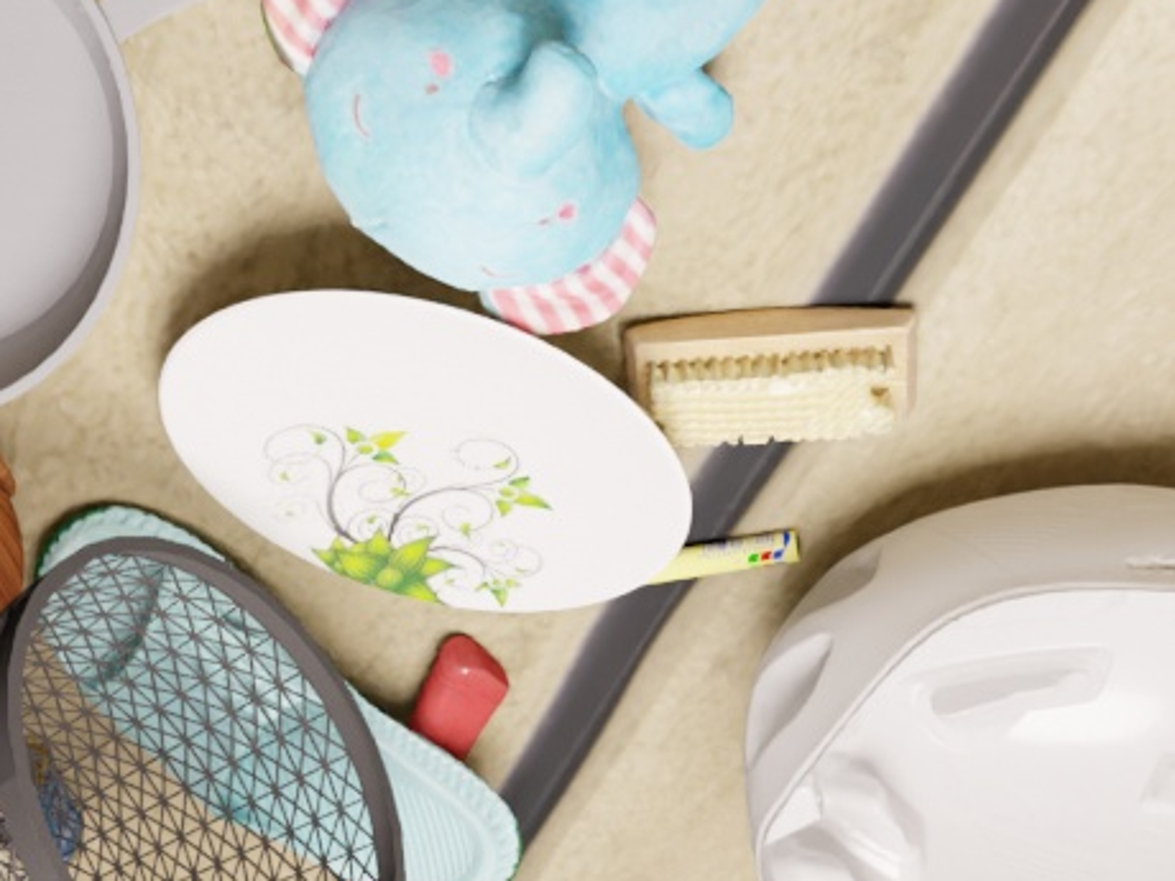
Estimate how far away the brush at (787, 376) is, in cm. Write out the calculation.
Edge pixels: (630, 384), (914, 367)
Real span parallel to the image plane ≈ 11.6 cm
Span in the image = √((914 - 630)² + (384 - 367)²) = 285 px
Focal length ≈ 2340 px
Depth = focal length · real span / span in the image = 2340 · 11.6 / 285 = 95.2 cm
